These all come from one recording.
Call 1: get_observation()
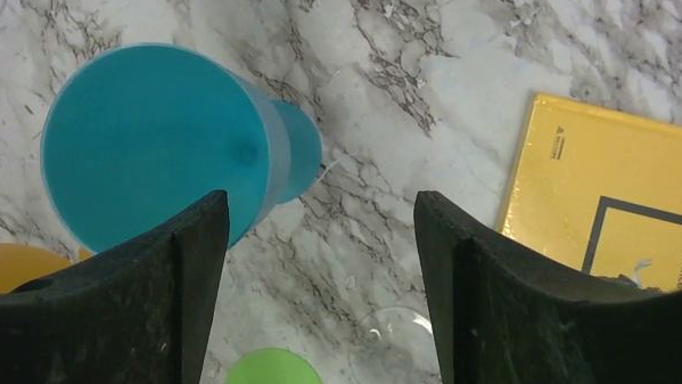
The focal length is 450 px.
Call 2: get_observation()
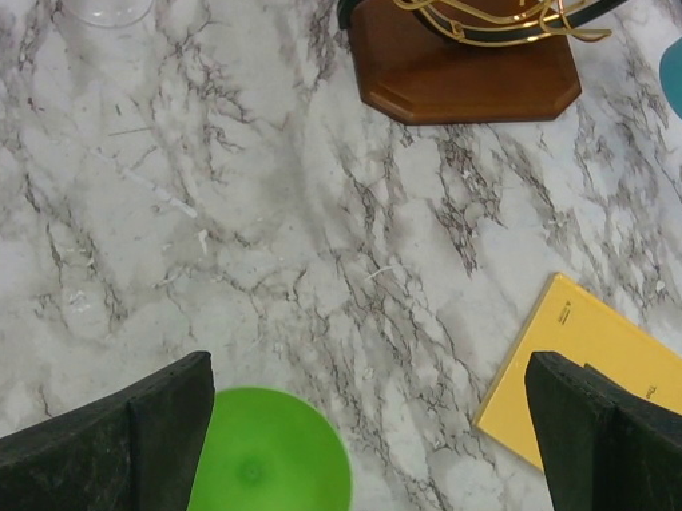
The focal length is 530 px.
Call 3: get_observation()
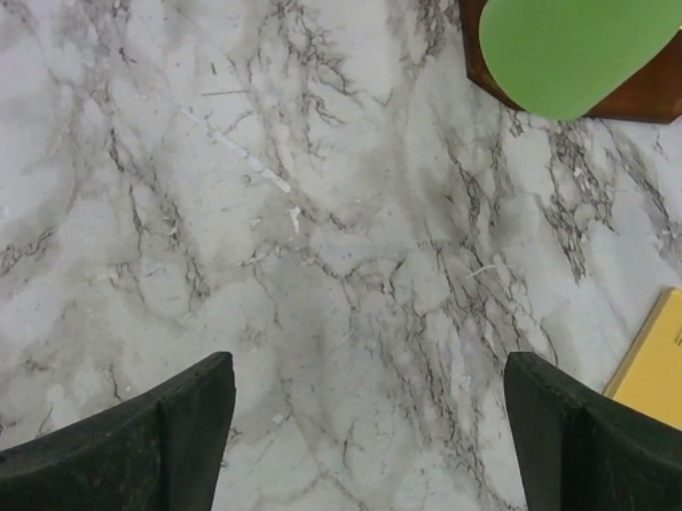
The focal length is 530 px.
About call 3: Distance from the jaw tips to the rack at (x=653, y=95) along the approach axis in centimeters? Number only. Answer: 31.7
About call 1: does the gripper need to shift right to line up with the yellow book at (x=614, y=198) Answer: yep
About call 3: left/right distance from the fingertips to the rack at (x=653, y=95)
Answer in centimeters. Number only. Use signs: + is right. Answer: 22.5
